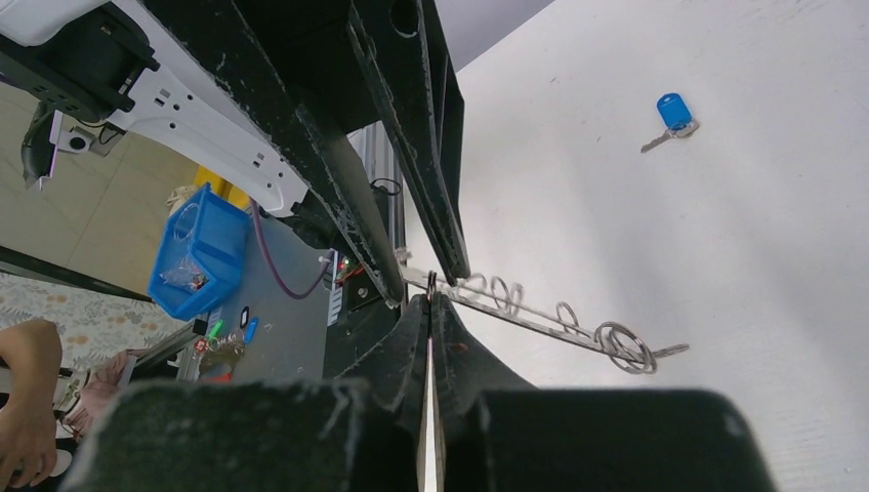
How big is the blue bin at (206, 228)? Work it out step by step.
Physical size ≈ 26.0 cm
Edge pixels: (182, 320), (221, 198)
Apparent size = sqrt((221 - 182)^2 + (320 - 198)^2) = 128 px
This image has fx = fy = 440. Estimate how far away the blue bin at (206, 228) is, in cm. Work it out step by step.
Distance = focal length * physical size / apparent size = 440 * 26.0 / 128 = 89.4 cm
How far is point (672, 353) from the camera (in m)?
0.333
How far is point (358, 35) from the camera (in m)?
0.123
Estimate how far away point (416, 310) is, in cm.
12.4
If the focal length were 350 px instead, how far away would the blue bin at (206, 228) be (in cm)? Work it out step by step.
Distance = focal length * physical size / apparent size = 350 * 26.0 / 128 = 71.1 cm
